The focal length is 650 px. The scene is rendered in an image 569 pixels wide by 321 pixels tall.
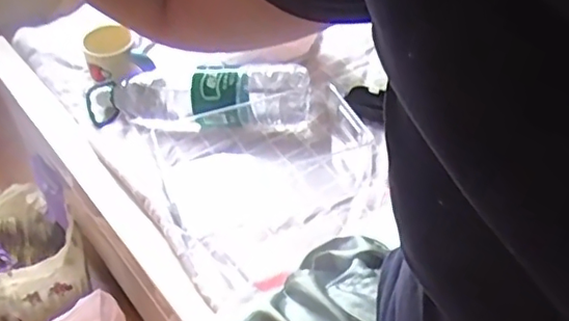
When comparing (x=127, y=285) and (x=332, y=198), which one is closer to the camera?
(x=332, y=198)

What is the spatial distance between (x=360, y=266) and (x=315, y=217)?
26.5cm

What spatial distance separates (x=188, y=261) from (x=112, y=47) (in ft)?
1.424

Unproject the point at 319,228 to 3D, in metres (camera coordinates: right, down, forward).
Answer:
(0.042, 0.082, 0.782)

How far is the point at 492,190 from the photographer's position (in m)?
0.266

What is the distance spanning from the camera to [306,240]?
0.766 meters

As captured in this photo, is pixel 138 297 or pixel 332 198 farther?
pixel 138 297

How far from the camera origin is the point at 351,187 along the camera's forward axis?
0.843 m

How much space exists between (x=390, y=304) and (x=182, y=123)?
551 millimetres

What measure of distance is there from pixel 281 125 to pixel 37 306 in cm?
55.8

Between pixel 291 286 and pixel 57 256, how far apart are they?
66.0cm

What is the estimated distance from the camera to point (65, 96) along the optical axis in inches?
40.75

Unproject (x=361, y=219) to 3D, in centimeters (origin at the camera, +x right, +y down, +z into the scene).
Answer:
(9.5, 7.3, 79.4)

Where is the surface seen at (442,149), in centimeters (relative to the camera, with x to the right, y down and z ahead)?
(6.8, -0.5, 28.0)

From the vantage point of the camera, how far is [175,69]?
3.233 ft

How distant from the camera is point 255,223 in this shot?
794 mm

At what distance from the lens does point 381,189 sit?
820 mm

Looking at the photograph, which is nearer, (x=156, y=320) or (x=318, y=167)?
(x=318, y=167)

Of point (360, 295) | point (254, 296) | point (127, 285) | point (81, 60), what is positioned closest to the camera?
point (360, 295)

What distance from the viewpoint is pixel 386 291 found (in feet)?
1.604

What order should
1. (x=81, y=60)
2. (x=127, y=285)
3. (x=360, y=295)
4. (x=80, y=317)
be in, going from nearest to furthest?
1. (x=360, y=295)
2. (x=80, y=317)
3. (x=81, y=60)
4. (x=127, y=285)

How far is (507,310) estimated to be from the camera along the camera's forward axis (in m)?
0.291

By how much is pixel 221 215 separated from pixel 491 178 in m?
0.560
